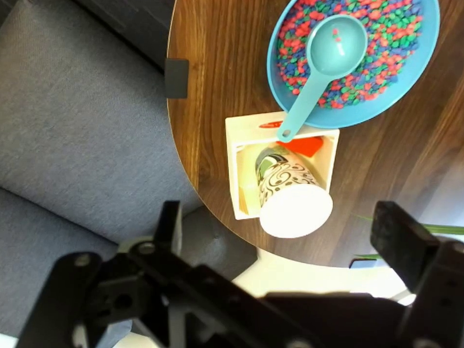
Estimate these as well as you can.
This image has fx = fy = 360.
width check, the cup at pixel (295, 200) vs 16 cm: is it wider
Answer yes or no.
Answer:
No.
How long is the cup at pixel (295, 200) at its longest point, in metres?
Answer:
Around 0.121 m.
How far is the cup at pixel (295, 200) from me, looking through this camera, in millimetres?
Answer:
Around 421 mm.
